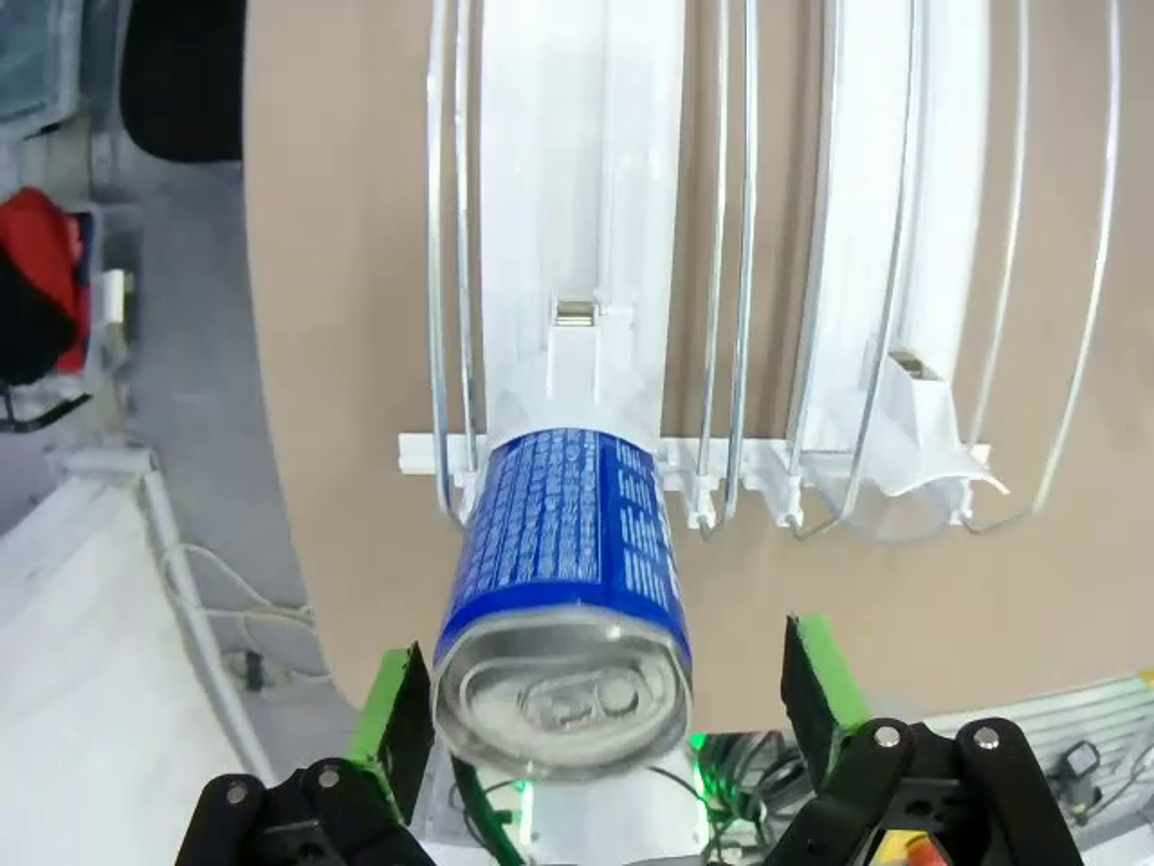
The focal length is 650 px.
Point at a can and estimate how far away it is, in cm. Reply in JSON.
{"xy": [563, 663], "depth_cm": 11.4}
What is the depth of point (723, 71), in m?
0.188
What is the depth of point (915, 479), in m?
0.179
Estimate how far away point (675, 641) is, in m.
0.117
